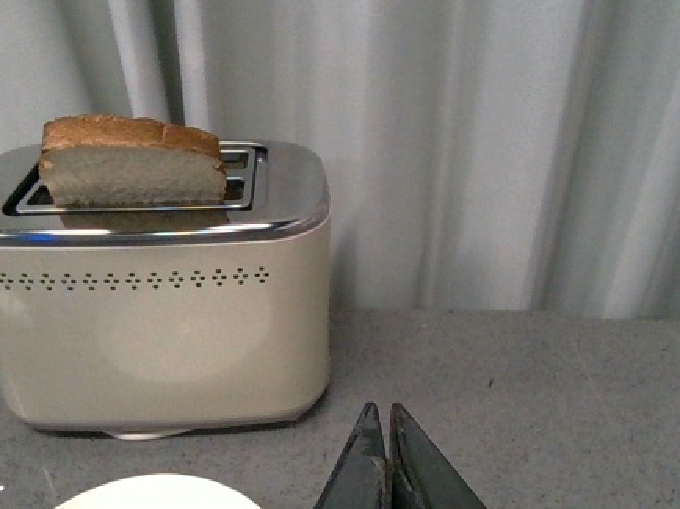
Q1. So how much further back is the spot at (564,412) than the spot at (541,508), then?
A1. 81 mm.

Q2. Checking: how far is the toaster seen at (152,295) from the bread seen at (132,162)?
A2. 91 mm.

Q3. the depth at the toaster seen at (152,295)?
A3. 389 mm.

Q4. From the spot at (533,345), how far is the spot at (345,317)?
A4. 176 mm.

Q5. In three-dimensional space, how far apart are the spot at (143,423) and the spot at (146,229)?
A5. 160 mm.

